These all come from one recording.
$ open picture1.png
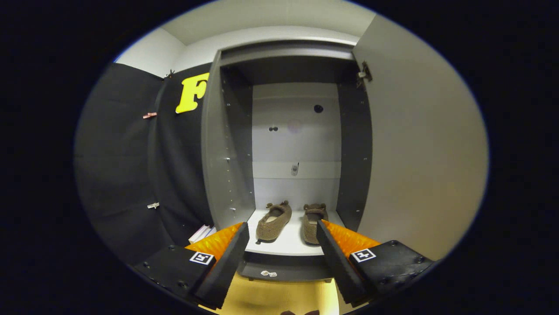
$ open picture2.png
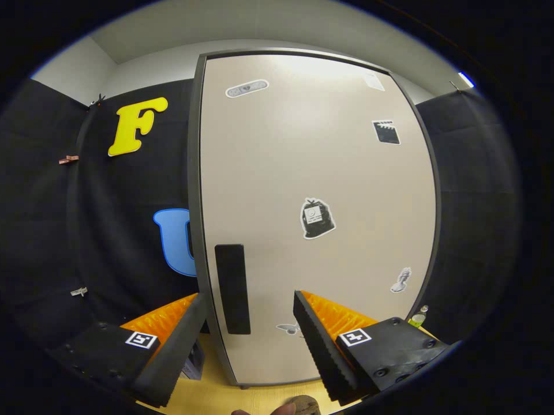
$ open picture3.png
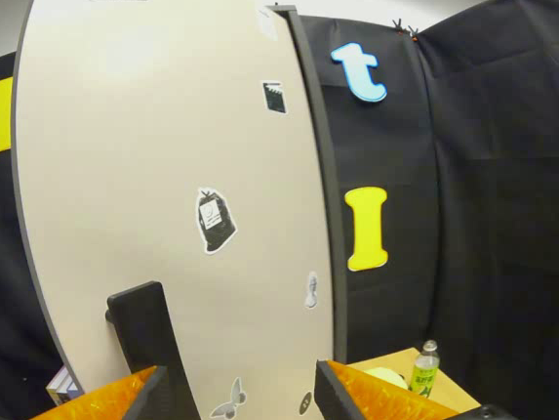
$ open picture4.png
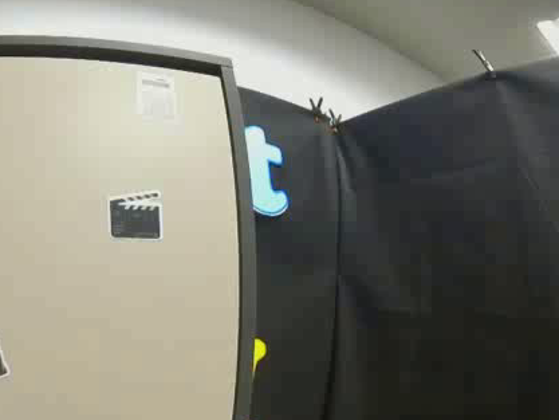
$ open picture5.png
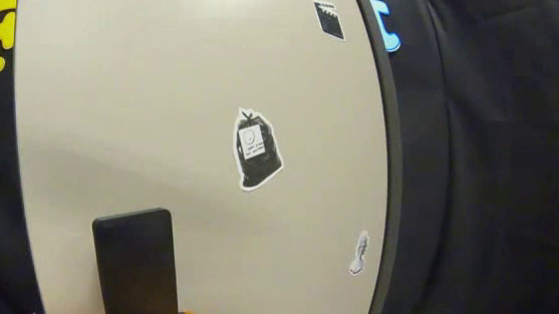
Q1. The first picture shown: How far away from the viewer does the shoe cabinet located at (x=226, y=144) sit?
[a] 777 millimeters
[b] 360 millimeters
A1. [b]

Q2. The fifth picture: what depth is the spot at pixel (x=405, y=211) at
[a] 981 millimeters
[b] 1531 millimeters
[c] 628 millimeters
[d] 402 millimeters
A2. [a]

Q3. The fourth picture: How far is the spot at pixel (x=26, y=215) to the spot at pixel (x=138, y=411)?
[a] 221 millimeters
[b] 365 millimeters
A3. [a]

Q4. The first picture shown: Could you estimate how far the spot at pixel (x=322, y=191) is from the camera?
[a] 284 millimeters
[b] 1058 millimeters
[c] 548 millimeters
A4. [c]

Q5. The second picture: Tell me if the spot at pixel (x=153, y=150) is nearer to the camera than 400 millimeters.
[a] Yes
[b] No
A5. [b]

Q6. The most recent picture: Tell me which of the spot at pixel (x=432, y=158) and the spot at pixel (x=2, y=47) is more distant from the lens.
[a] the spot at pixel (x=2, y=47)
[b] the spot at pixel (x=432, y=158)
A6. [b]

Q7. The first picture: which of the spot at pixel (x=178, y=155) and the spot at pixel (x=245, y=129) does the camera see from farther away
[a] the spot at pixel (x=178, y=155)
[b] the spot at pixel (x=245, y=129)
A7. [a]

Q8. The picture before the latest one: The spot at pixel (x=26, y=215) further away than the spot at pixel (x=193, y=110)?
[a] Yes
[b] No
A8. [b]

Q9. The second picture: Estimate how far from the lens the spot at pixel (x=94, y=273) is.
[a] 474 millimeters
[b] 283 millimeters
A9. [a]

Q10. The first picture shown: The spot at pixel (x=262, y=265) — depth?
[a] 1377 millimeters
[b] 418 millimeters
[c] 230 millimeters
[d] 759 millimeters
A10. [b]

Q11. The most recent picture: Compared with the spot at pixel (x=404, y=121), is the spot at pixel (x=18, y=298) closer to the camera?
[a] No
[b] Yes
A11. [b]

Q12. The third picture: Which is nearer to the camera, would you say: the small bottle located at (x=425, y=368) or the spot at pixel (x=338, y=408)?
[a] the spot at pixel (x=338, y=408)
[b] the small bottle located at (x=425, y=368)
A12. [a]

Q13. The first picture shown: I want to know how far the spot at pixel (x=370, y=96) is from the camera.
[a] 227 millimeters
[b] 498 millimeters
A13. [a]

